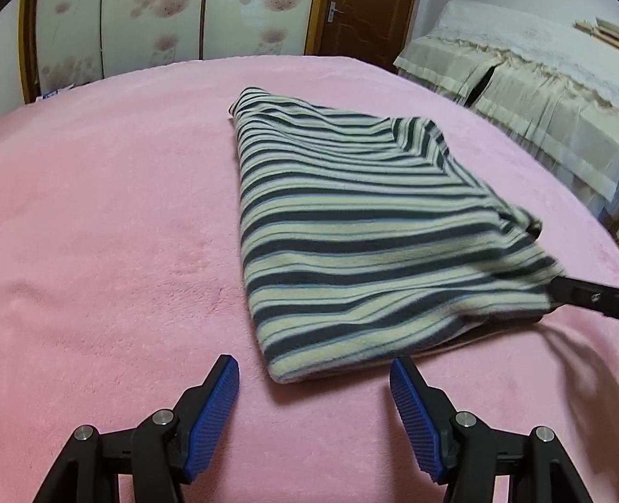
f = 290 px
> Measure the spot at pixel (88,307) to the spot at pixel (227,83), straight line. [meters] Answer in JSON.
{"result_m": 0.691}
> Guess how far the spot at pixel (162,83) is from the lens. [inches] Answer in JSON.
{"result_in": 27.6}
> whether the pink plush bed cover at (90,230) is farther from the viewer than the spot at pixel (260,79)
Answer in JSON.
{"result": false}
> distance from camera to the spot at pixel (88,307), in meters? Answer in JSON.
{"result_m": 0.156}
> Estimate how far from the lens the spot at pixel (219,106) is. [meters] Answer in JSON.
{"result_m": 0.490}
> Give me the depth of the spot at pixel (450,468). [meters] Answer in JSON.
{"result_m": 0.056}
